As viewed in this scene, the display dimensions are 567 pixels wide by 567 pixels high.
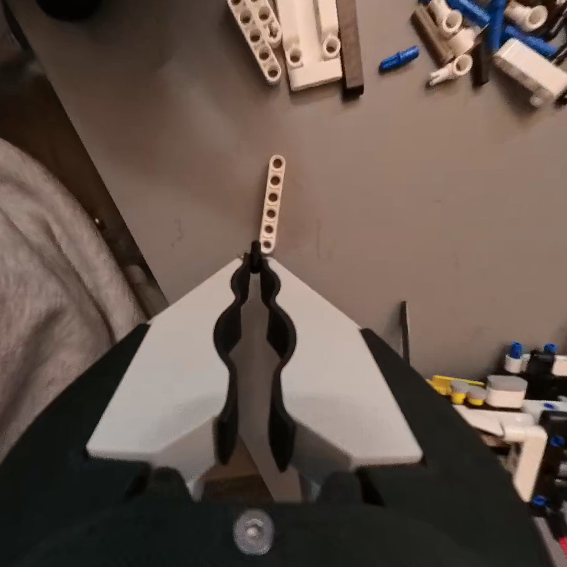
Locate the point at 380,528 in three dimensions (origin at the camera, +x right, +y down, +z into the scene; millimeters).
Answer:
(14, 35, 51)

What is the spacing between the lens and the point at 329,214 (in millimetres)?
184

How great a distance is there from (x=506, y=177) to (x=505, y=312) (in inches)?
2.83

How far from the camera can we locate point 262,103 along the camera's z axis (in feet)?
0.552

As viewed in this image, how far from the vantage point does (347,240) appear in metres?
0.188

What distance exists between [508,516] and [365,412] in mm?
26

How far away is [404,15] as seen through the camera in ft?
0.526

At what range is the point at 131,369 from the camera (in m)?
0.078

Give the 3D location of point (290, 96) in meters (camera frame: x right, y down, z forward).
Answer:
(0.002, -0.088, 0.168)

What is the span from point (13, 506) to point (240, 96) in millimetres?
171

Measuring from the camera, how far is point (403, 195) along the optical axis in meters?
0.182

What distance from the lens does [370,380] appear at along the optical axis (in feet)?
0.263

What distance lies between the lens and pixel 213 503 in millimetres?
52

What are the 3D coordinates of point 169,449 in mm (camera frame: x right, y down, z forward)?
(-21, 31, 62)

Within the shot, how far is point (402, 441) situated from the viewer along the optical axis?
68mm

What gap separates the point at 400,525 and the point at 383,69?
17.4 centimetres
